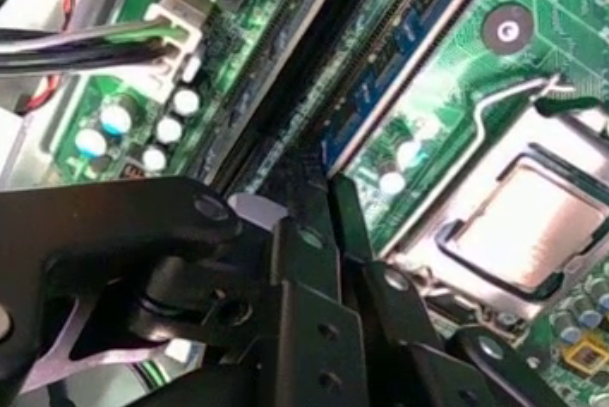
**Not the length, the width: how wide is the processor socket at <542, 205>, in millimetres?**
Approximately 55 mm.

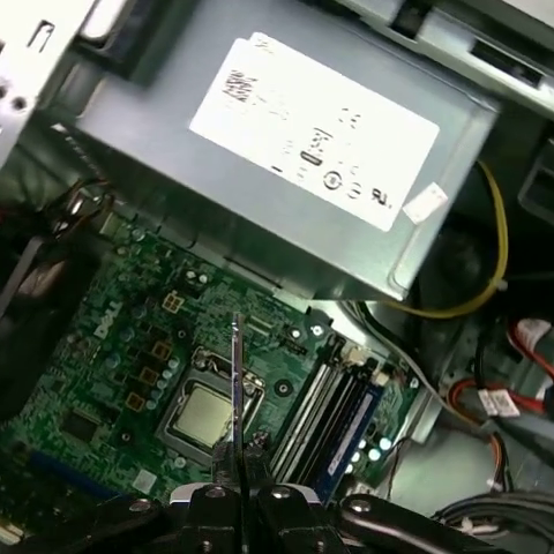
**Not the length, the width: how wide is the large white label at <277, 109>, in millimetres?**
Approximately 42 mm.

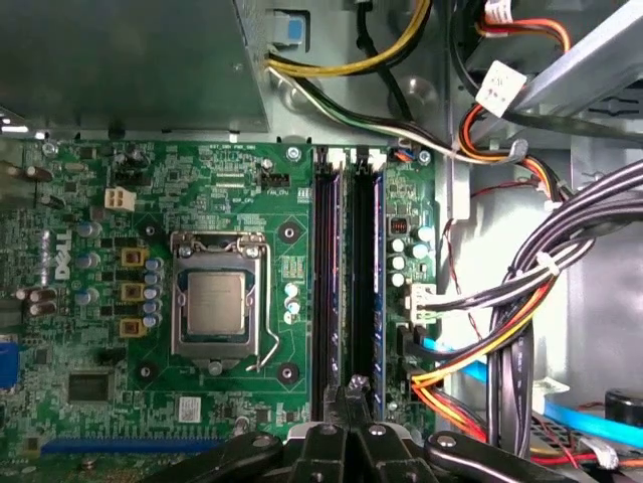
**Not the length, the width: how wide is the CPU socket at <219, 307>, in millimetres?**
Approximately 49 mm.

